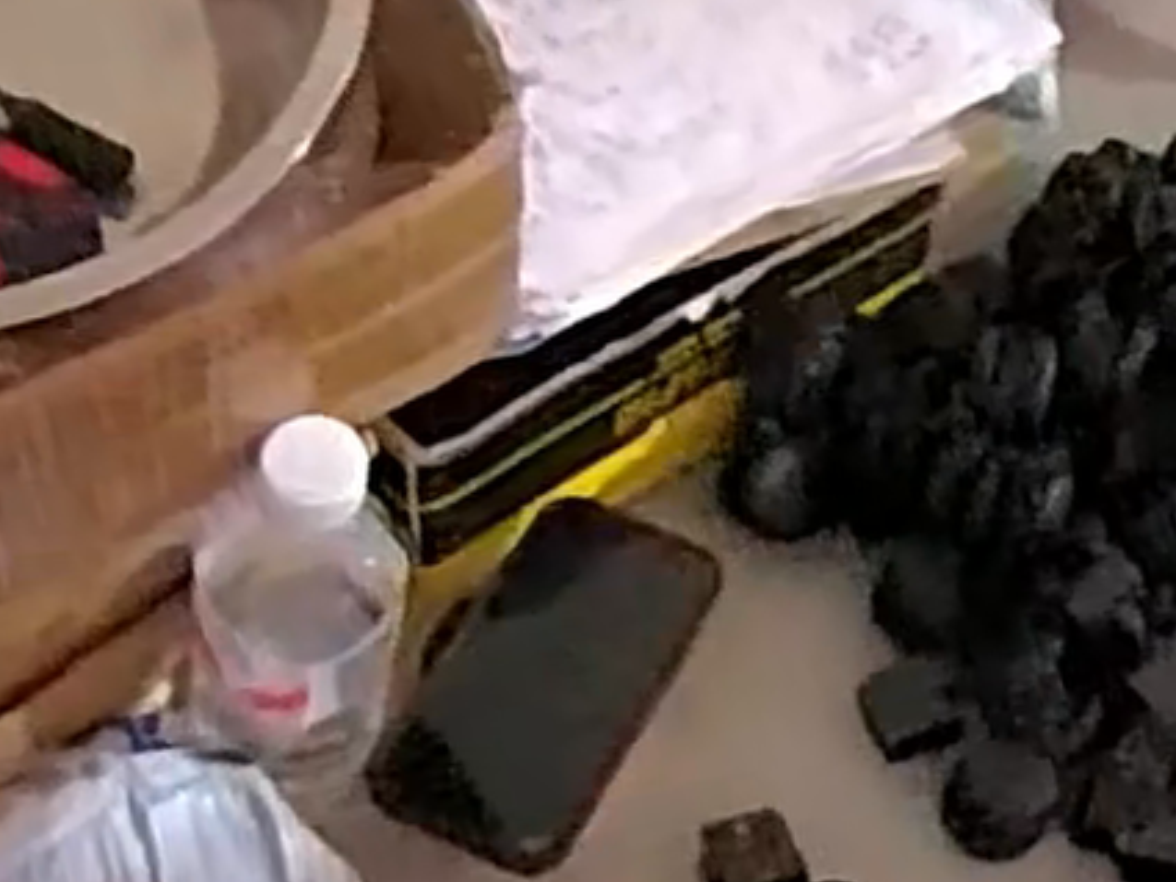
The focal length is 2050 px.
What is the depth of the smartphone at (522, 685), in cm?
80.0
